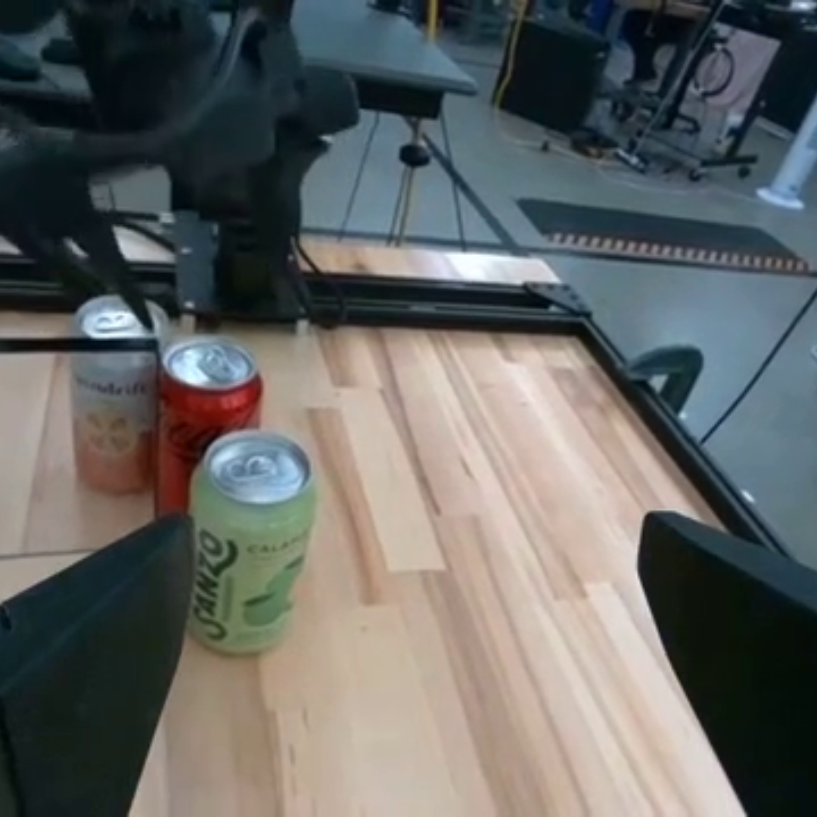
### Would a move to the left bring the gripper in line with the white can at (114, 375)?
Yes

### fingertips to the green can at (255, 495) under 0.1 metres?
No

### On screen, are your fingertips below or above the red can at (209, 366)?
The fingertips appear below the red can at (209, 366) in the photo.

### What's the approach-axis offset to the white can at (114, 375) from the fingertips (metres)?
0.324 metres along the approach axis.

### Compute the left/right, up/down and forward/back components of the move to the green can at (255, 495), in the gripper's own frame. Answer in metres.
Shift 0.061 metres left, 0.106 metres down and 0.223 metres forward.

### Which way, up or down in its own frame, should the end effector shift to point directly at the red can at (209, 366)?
In the tool frame, pointing straight at the red can at (209, 366) requires the gripper to move down.

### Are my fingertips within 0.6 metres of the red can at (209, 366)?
Yes

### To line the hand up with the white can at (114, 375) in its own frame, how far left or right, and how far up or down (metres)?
Aligning the claw with the white can at (114, 375) in the end effector's frame takes 0.158 metres left and 0.077 metres down.

